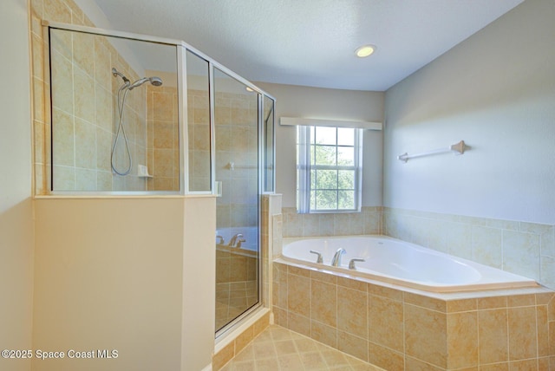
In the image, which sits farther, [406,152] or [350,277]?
[406,152]

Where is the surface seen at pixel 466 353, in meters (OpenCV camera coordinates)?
(1.07, 0.96, 1.25)

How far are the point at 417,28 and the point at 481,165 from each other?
46.4 inches

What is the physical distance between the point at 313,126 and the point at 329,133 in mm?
239

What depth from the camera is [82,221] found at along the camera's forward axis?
1.14 meters

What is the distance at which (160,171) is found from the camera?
1664 mm

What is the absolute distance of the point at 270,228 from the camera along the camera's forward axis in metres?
1.95

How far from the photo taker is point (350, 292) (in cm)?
155

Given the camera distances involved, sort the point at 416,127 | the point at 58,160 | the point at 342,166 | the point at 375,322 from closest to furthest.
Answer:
the point at 58,160
the point at 375,322
the point at 416,127
the point at 342,166

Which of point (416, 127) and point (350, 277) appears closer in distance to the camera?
point (350, 277)

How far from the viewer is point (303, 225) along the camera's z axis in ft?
8.81

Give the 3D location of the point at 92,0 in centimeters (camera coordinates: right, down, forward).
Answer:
(-123, -123, 146)

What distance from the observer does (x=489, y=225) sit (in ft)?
5.49

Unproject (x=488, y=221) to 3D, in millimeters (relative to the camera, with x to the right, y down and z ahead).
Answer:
(1611, 275, 1680)

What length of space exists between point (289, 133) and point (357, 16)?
51.9 inches

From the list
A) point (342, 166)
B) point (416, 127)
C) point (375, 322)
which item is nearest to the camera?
point (375, 322)

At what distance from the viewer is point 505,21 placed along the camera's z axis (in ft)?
5.13

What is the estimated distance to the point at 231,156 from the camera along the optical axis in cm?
192

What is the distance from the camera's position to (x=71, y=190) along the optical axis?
4.10 feet

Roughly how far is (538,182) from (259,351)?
7.08 ft

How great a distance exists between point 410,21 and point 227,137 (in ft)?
5.36

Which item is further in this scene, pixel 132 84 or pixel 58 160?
pixel 132 84

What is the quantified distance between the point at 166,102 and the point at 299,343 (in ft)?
6.90
